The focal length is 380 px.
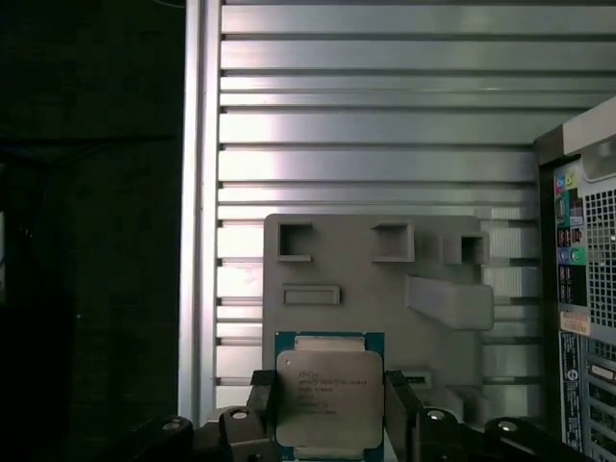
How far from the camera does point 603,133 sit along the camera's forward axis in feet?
0.965

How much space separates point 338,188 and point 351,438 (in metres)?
0.278

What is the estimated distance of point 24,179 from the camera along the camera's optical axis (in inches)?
46.01

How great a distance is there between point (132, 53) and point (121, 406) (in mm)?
1140

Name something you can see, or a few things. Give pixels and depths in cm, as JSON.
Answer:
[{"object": "slatted table", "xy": [385, 115], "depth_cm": 39.9}, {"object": "cpu", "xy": [327, 395], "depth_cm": 14.9}, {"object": "grey fixture plate", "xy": [375, 279], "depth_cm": 38.1}]

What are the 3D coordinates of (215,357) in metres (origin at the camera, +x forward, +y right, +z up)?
(0.385, -0.092, -0.124)

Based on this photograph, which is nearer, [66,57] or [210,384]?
[210,384]

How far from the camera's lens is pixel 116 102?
123.8cm

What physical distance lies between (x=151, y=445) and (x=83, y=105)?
1.419m

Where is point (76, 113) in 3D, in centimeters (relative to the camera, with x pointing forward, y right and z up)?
(123.7, -75.1, 39.9)

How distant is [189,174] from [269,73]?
13.7 centimetres

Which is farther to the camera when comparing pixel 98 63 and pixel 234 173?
pixel 98 63

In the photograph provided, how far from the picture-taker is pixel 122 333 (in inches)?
47.08

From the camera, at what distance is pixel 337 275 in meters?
0.381

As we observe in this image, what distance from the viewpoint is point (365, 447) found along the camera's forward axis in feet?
0.486

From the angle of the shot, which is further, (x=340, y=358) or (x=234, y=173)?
(x=234, y=173)

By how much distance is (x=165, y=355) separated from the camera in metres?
1.189

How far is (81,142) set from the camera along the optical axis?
1.211 m
